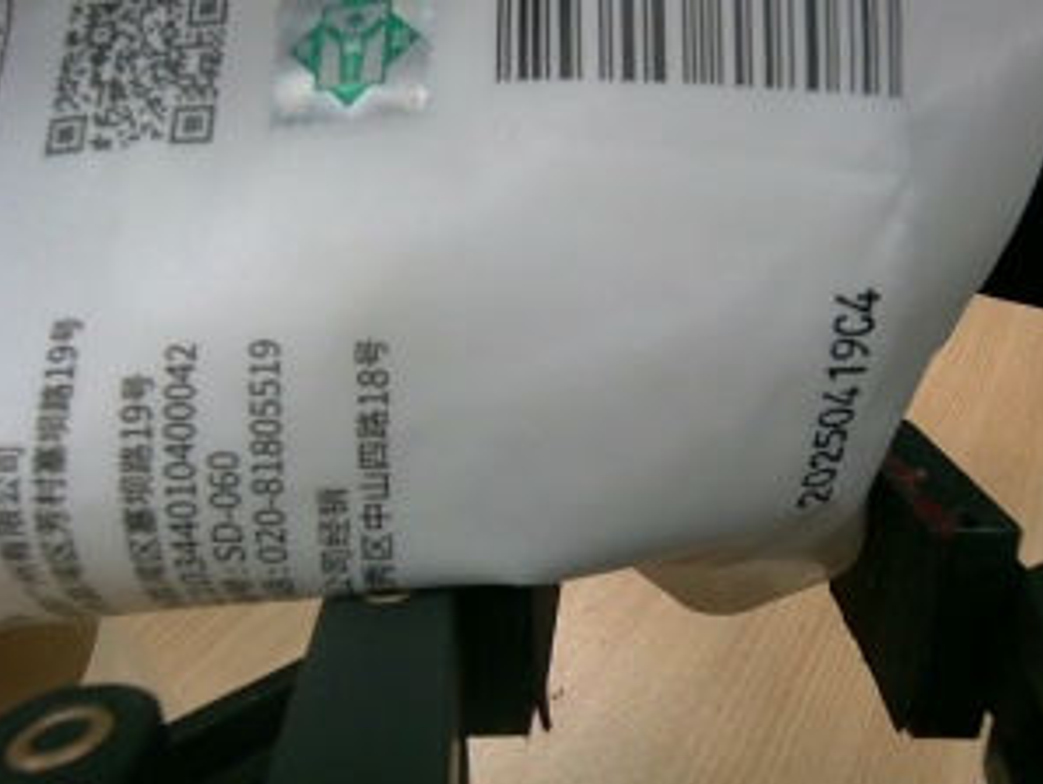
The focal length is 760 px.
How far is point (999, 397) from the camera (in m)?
0.278
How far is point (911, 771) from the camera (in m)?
0.169
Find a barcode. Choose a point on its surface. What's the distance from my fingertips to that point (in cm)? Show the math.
Where the fingertips would meet: at (685, 471), depth ≈ 11.4 cm
Barcode: at (796, 43), depth ≈ 5.8 cm
Forward = object depth − fingertip depth = 5.8 − 11.4 = -5.6 cm
Right of the fingertips ≈ 0.4 cm
Down from the fingertips ≈ -3.6 cm
Straight-line distance = √(forward² + right² + down²) = √((-5.6)² + 0.4² + (-3.6)²) = 6.7 cm
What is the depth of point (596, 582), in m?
0.212
